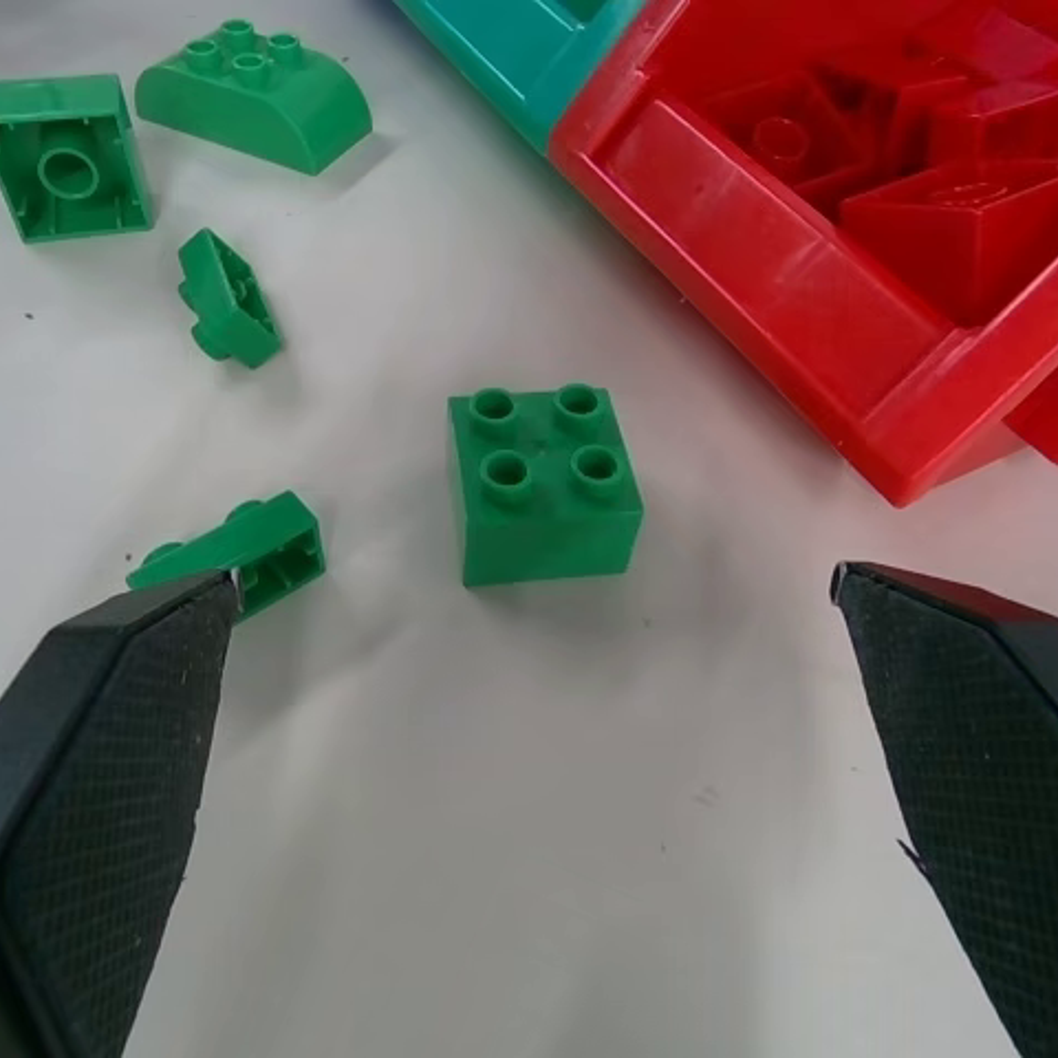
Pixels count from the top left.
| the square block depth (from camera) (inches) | 6.0 |
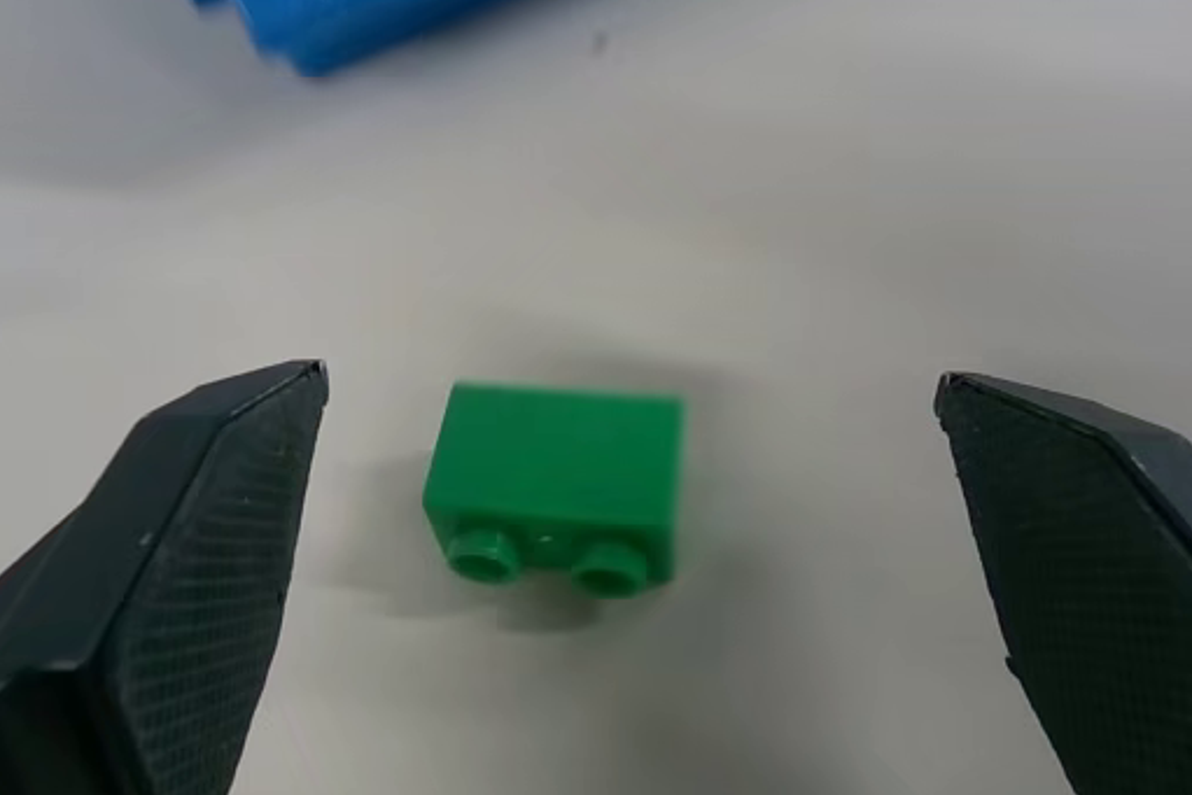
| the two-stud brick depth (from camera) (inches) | 4.3 |
